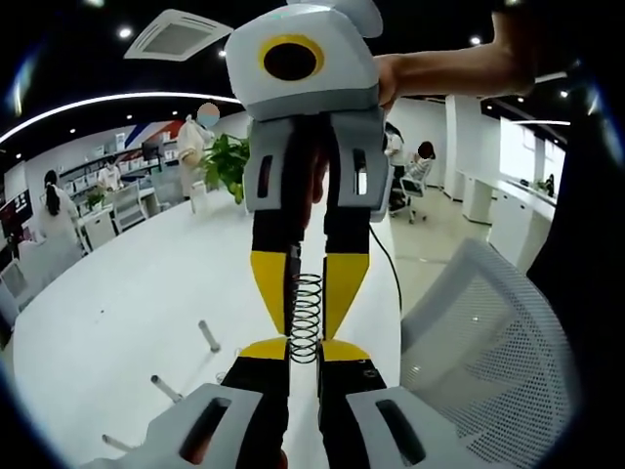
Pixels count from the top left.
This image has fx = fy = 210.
Query: What is the direct line distance between point (x=221, y=392) and point (x=433, y=250) in feet? Format: JSON
Result: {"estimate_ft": 8}
Query: If you stretched a string from point (x=177, y=114) straight to point (x=471, y=166), how long would it be in feet? Format: JSON
Result: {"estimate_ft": 26}
Query: Please tell me the depth of point (x=396, y=215) as seen from the camera. In feet, please. Format: JSON
Result: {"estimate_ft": 10}
Query: Is distance camera to point (x=475, y=203) smaller than 3 ft? Format: JSON
Result: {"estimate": false}
Query: Quick one: point (x=433, y=250) or point (x=471, y=166), which is farther out from the camera? Format: JSON
Result: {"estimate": "point (x=471, y=166)"}
Query: For this image, is the camera closer to point (x=316, y=147) or not, when compared with point (x=221, y=392)? Format: JSON
Result: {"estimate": false}
Query: Find the depth of point (x=177, y=114). In feet, please. Format: JSON
Result: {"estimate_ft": 14}
Query: I want to know how far point (x=475, y=203) is from point (x=316, y=147). In feet, please. Format: JSON
Result: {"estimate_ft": 12}
